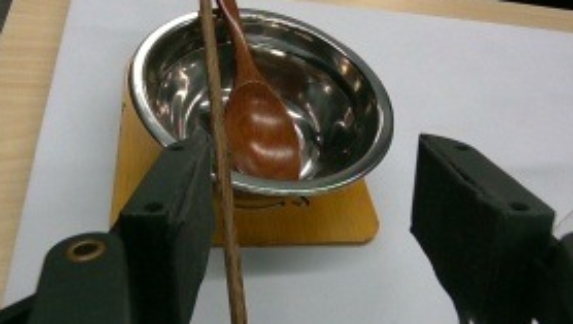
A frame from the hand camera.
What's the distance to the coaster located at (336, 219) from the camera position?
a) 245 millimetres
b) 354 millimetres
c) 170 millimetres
a
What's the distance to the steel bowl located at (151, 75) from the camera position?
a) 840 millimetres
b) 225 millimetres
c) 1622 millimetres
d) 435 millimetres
b
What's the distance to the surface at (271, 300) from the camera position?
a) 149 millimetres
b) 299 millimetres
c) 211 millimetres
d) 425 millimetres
c
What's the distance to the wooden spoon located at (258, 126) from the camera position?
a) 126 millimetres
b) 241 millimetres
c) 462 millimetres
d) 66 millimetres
b
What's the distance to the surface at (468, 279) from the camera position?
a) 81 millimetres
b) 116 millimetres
a
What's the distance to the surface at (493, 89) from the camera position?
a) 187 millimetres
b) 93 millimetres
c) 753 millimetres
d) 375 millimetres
d
